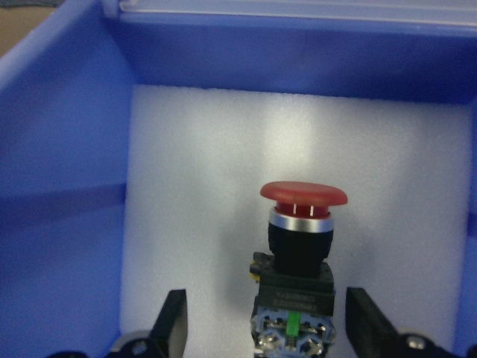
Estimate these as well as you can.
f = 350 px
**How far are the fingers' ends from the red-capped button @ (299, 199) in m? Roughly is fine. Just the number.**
0.05

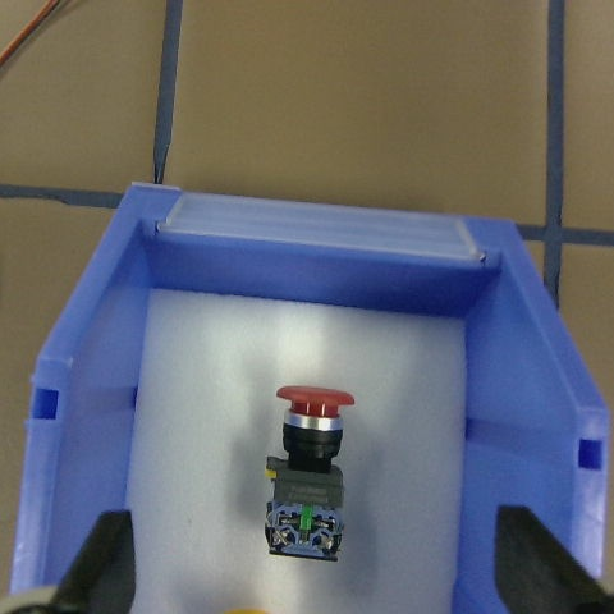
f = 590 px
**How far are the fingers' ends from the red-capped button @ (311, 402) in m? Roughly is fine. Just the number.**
0.12

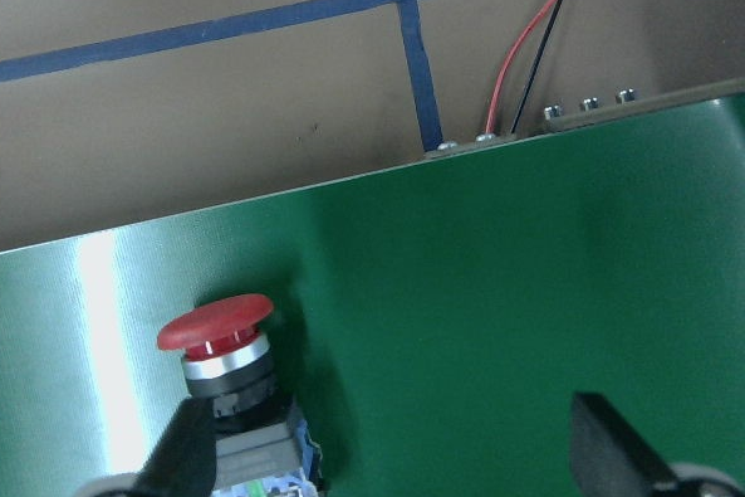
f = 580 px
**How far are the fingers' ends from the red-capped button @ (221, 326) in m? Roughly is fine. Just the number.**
0.07

